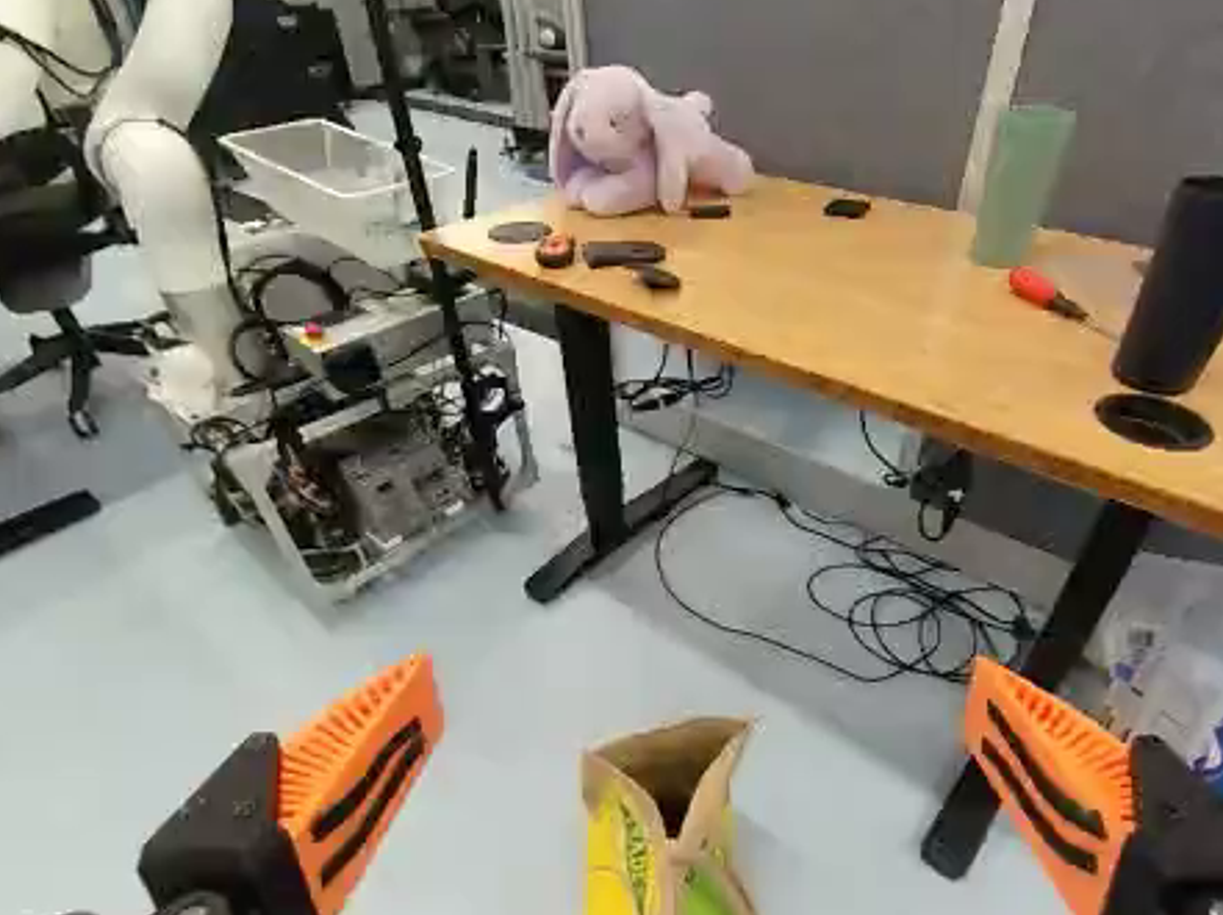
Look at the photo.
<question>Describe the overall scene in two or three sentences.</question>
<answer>A workspace with a pale floor holds a wooden-topped desk with black legs, carrying a plush toy and assorted small items, with loose cables on the floor beneath it. To the left is a white robot arm on a base with exposed electronics, near an office chair. In the foreground, orange gripper fingers sit on either side of an open paper-like bag.</answer>
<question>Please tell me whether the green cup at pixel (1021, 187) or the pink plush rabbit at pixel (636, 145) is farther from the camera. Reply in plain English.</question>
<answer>The pink plush rabbit, I'd say.</answer>
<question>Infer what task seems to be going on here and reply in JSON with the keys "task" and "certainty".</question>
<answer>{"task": "possibly picking up or moving the open bag between the gripper fingers", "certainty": "low"}</answer>
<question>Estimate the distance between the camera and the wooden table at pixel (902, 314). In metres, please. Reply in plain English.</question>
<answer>0.730 metres.</answer>
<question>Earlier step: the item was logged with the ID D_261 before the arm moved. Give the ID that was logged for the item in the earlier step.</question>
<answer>D_261</answer>
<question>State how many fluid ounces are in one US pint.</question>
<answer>16 fluid ounces</answer>
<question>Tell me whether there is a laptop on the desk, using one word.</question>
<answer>No</answer>
